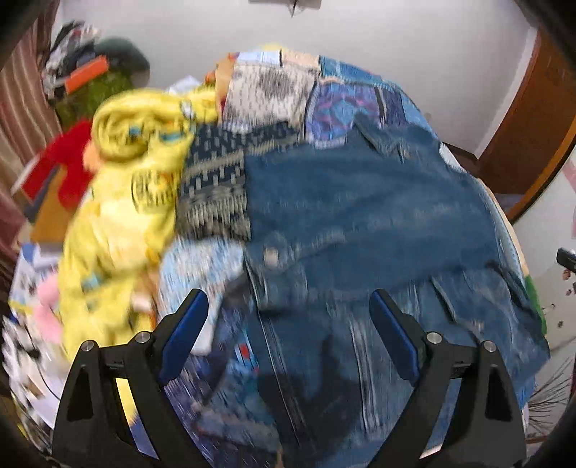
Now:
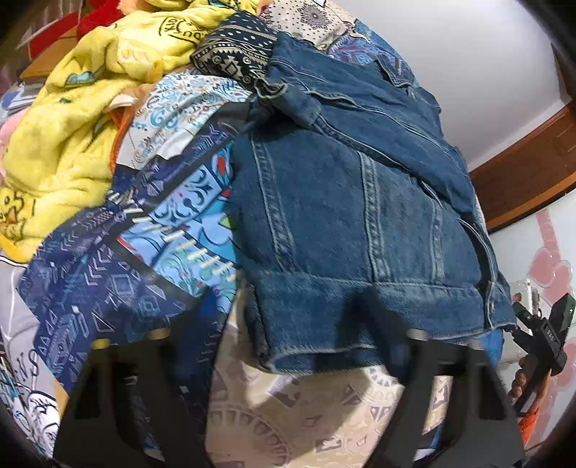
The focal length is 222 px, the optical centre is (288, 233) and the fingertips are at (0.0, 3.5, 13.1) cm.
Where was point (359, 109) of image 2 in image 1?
[350, 242]
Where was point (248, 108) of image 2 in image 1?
[247, 280]
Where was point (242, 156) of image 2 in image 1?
[257, 342]
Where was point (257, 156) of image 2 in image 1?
[268, 342]
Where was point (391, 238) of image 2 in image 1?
[383, 392]
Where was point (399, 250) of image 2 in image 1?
[390, 400]
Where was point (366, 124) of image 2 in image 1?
[360, 256]
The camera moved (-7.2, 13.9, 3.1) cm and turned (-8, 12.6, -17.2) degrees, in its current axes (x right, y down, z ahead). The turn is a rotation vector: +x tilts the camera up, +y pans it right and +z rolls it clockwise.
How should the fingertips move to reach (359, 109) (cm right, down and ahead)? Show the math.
Match in image 1: (350, 242)
Lens distortion: too large to triangulate
Estimated depth ≈ 23.7 cm
Right of the camera ≈ 8.9 cm
Down from the camera ≈ -15.4 cm
From the fingertips = (right, down, depth) − fingertips = (8.9, -15.4, 23.7) − (0.0, 3.5, 13.1) = (8.9, -18.9, 10.6) cm
Would closing now pinch that exact spot? no
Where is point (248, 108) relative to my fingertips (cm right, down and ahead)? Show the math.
Match in image 1: (247, 280)
Lens distortion: too large to triangulate
Estimated depth ≈ 22.0 cm
Right of the camera ≈ -4.5 cm
Down from the camera ≈ -14.2 cm
From the fingertips = (right, down, depth) − fingertips = (-4.5, -14.2, 22.0) − (0.0, 3.5, 13.1) = (-4.5, -17.7, 8.9) cm
Would closing now pinch that exact spot? no
